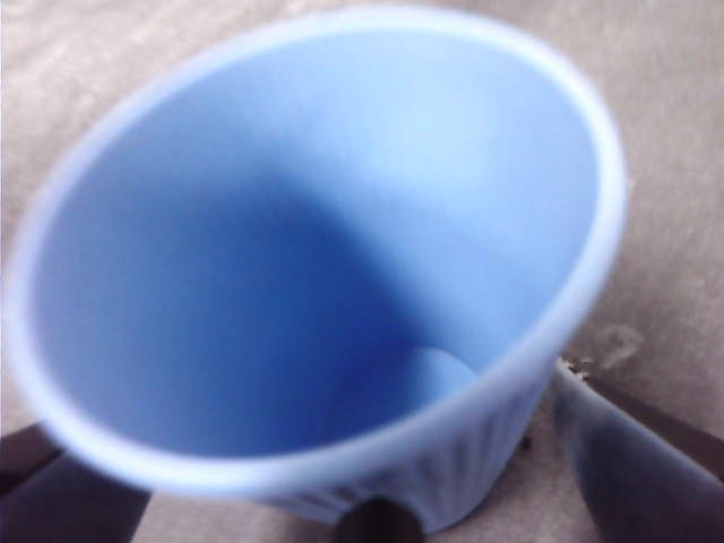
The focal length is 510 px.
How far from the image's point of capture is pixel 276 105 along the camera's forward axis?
10.1cm

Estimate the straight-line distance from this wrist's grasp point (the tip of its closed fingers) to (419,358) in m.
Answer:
0.034

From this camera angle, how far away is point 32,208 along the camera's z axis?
255 millimetres

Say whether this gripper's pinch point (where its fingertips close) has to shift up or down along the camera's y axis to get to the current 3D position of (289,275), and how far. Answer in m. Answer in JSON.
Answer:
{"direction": "up", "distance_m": 0.025}

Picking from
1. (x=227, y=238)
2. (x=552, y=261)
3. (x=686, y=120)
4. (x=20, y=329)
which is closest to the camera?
(x=20, y=329)

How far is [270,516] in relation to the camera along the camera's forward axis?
0.146m

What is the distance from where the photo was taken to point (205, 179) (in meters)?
0.100

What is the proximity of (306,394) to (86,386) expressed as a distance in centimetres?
8.6

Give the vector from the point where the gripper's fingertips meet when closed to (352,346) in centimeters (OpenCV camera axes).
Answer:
(-0.6, -0.2, 2.5)

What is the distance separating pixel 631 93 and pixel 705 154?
1.75 inches

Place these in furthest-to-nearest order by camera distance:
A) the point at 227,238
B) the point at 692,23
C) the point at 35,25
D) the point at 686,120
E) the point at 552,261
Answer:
1. the point at 35,25
2. the point at 692,23
3. the point at 686,120
4. the point at 227,238
5. the point at 552,261

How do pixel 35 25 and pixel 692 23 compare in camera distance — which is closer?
pixel 692 23

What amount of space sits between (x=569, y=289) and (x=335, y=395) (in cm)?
11.8

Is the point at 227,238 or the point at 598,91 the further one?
the point at 598,91

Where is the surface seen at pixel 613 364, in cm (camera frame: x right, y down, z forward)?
(7.2, 2.8, 15.3)

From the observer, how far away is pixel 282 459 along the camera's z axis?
0.049m

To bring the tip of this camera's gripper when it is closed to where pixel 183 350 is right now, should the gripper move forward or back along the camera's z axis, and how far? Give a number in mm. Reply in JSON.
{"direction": "back", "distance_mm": 36}

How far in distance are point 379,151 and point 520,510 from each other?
0.327 feet

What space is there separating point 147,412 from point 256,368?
0.047 metres

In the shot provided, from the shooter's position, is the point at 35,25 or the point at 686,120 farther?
the point at 35,25

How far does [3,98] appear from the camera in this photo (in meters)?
0.332

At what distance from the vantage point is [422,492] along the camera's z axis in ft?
0.256

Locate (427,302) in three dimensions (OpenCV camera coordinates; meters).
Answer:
(0.016, 0.009, 0.147)

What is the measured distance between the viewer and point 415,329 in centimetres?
16.0

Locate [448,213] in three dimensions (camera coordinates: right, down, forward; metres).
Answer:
(0.018, -0.013, 0.116)

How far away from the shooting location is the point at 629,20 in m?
0.249
